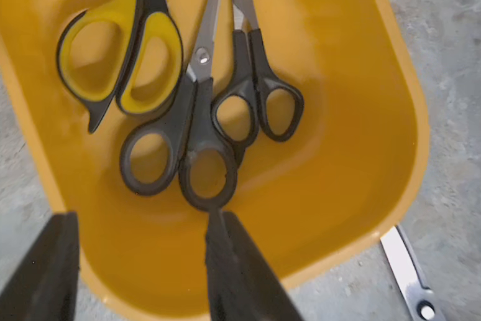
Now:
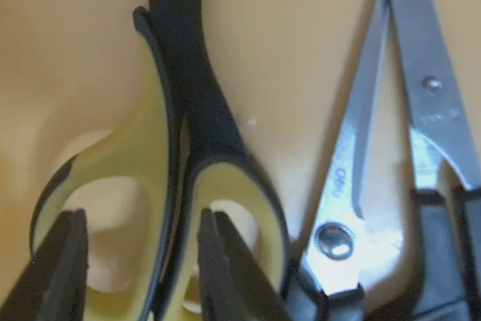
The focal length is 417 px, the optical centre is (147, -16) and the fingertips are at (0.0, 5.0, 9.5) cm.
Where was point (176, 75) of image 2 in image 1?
out of view
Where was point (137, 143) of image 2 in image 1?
[120, 3]
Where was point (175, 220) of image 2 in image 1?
[134, 41]
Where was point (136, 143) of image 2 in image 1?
[120, 3]
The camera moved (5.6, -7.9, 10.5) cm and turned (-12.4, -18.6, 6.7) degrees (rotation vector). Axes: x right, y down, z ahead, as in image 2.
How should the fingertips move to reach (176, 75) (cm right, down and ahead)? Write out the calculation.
Same point in image 1: out of view, so can't triangulate
Depth by eye ≈ 10.3 cm
Right of the camera = (x − centre x) × depth ÷ focal length = (176 − 147) × 10.3 ÷ 417 = 0.7 cm
Down from the camera = (y − centre y) × depth ÷ focal length = (75 − (-16)) × 10.3 ÷ 417 = 2.2 cm
Offset = (right, down, depth) − fingertips = (0.7, 2.2, 10.3) − (0.0, 5.0, 9.5) = (0.7, -2.8, 0.8) cm
Between the fingers? no
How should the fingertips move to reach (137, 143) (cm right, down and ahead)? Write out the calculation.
Same point in image 1: (120, 3)
Lens distortion: small
Corrected for the turn = (120, 3) rotated by (12.4, 18.6, -6.7) degrees = (256, -95)
Disparity in y = -95 − 143 = -238 px
Pixels from centre = -95 − (-16) = -79 px
Depth = (focal length × move down − pixels from centre × move ahead) ÷ disparity = (417 × (-7.9) − (-79) × 10.5) ÷ (-238) = (-3294.3 − (-829.5)) ÷ (-238) = -2464.8 ÷ (-238) = 10.4 cm
Right of the camera ≈ -0.3 cm
Down from the camera ≈ 3.7 cm
Offset = (right, down, depth) − fingertips = (-0.3, 3.7, 10.4) − (0.0, 5.0, 9.5) = (-0.3, -1.3, 0.9) cm
Between the fingers? maybe
